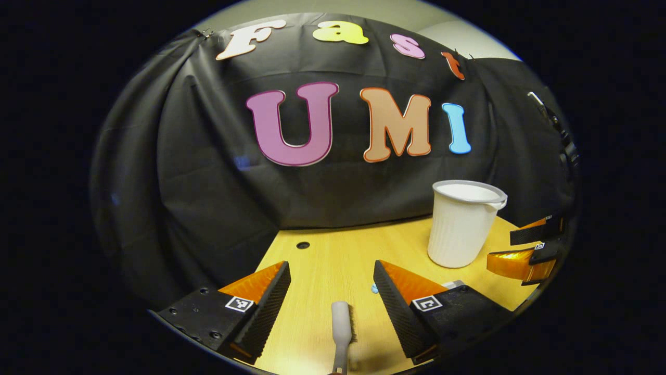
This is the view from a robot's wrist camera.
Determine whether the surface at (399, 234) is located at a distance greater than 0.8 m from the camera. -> no
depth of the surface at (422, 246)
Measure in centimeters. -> Around 48.3 cm.
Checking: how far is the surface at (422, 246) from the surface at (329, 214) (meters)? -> Straight line: 0.362 m.
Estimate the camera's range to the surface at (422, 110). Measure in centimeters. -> I'd estimate 45.0 cm.
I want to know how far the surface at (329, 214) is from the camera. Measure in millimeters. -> Looks like 605 mm.
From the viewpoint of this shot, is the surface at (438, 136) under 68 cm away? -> yes
